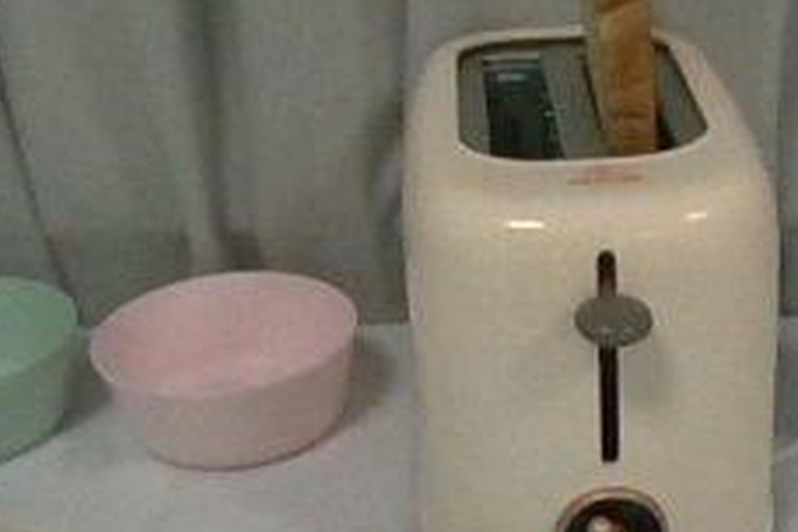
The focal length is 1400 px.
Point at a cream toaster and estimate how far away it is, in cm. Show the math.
Position in the image: (589, 285)
Opposite edges: (411, 309), (775, 309)
Apparent span = 775 - 411 = 364 px
Actual span ≈ 12.4 cm
Distance from the camera = focal length × actual span / apparent span = 1400 × 12.4 / 364 = 47.7 cm
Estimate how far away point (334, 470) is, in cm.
61.5
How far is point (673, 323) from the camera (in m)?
0.459
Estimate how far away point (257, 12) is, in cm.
60.8
